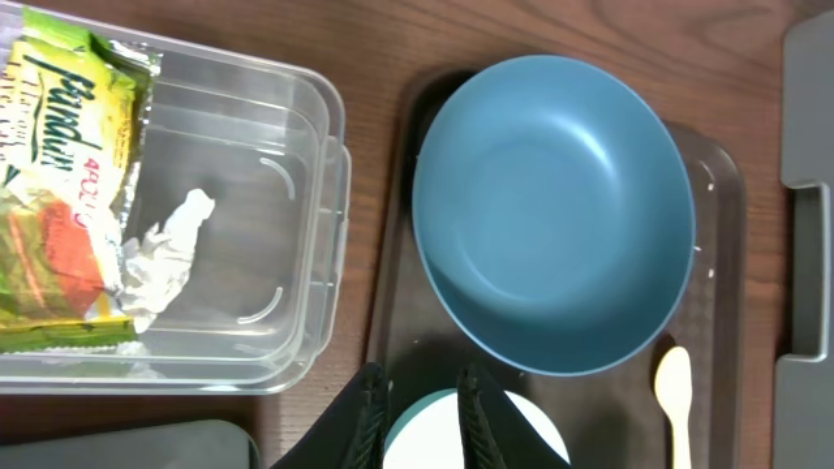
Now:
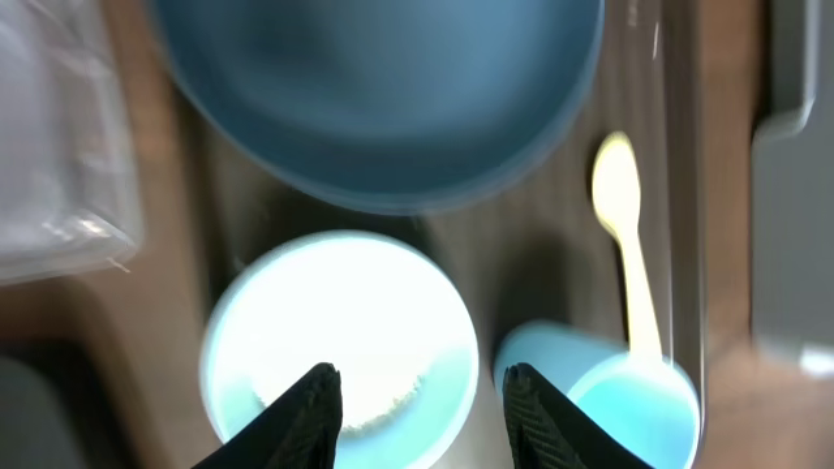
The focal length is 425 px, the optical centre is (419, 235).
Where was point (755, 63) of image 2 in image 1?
[780, 303]
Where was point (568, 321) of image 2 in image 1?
out of view
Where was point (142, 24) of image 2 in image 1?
[374, 193]
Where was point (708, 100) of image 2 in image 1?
[744, 324]
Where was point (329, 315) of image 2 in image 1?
[451, 441]
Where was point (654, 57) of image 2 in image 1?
[709, 285]
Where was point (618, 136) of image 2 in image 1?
[678, 339]
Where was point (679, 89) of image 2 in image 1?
[726, 313]
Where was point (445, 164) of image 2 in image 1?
[563, 341]
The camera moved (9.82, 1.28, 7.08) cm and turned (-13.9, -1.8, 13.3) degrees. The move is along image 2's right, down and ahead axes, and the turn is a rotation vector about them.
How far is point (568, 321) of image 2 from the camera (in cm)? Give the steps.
Match in image 1: out of view, so can't triangulate
Estimated depth ≈ 27.0 cm
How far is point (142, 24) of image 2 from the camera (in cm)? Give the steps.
Match in image 1: (374, 193)
Lens distortion: small
With the camera's turn undone = (374, 193) rotated by (13.9, 1.8, -13.3) degrees = (364, 96)
Parallax in x = 364 − 142 = 222 px
Pixels from centre = 364 − 419 = -55 px
Depth = (focal length × move right − pixels from centre × move ahead) ÷ parallax = (425 × 9.82 − (-55) × 7.08) ÷ 222 = (4173.5 − (-389.4)) ÷ 222 = 4562.9 ÷ 222 = 20.6 cm
